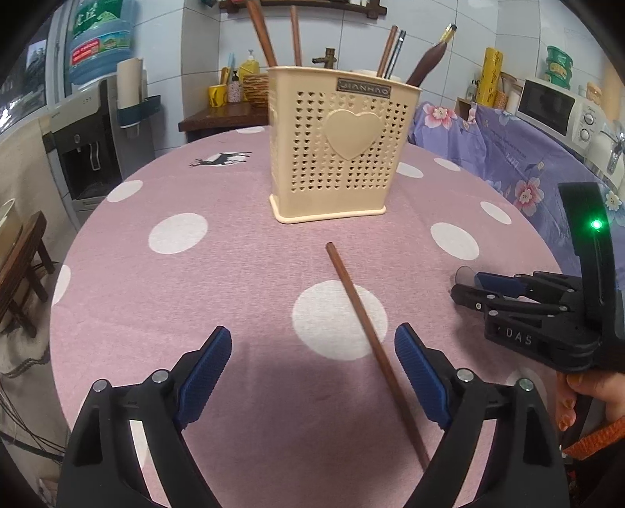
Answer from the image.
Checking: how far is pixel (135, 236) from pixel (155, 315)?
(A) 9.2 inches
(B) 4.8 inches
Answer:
B
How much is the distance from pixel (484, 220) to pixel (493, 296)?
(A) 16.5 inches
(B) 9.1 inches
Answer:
B
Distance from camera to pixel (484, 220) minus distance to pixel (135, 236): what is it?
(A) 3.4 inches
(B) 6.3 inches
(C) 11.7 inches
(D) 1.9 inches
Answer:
A
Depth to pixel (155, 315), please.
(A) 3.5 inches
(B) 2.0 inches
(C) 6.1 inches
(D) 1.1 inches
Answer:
C
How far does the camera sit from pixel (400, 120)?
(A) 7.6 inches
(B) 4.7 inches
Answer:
A
